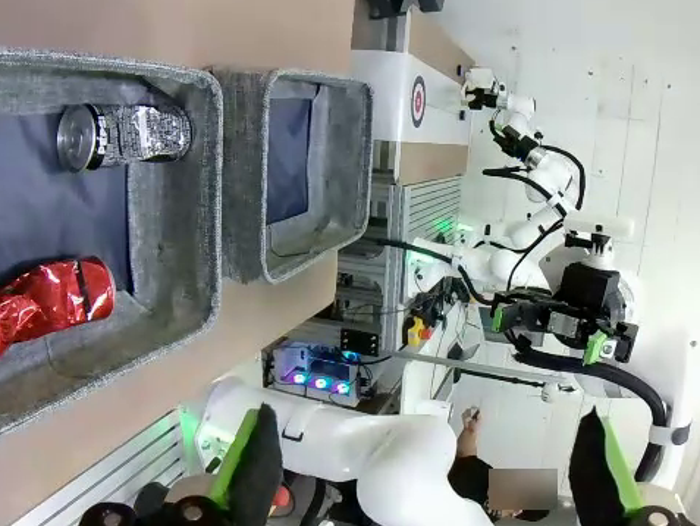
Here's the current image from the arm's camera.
Report the depth value at the point at (x=126, y=190). Measure in cm.
Approx. 47.5 cm.

quick q: the point at (x=239, y=506) under 7.1 cm from the cam? Return a boolean.
False

camera-to-point at (x=699, y=470) minus camera-to-point at (x=2, y=13) in cm?
Approx. 227.8 cm.

Quick one: depth of the point at (x=60, y=359) in cm?
Approx. 41.6 cm.

Where along the depth axis is the point at (x=52, y=38), counting from the camera in cm?
Approx. 38.8 cm.

Guess how far the point at (x=63, y=169) is from the lens. Measure in cm.
Approx. 42.4 cm.

how far the point at (x=699, y=470) from the point at (x=2, y=13)
Measure in cm.
Approx. 363.5 cm.

What is the distance between the point at (x=63, y=169) and the point at (x=239, y=506), measured point to point in cm?
Approx. 41.1 cm.

